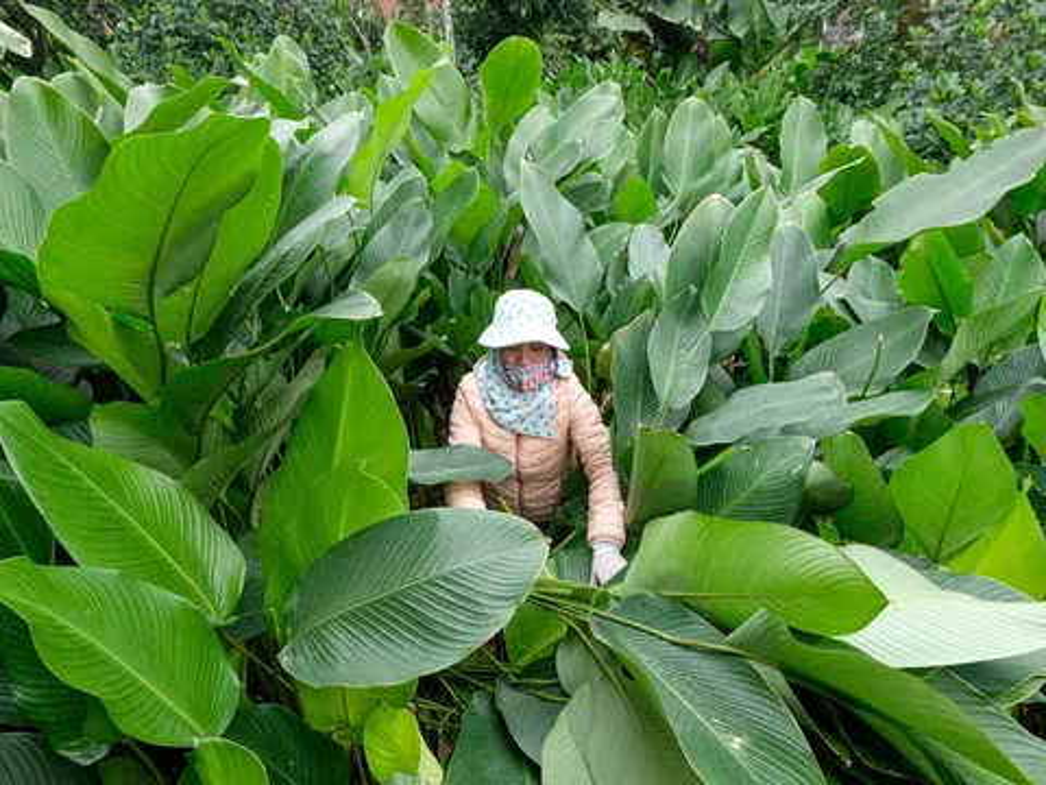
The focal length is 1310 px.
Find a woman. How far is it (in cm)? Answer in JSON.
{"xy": [537, 428], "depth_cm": 414.9}
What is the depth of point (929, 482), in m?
3.550
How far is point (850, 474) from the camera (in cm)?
360.8
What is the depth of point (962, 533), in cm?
355.5
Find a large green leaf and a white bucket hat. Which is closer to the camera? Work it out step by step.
Large green leaf: pixel (334, 472), depth ≈ 300.2 cm
White bucket hat: pixel (524, 321), depth ≈ 409.3 cm
Compare the depths: 300.2 < 409.3
Answer: large green leaf
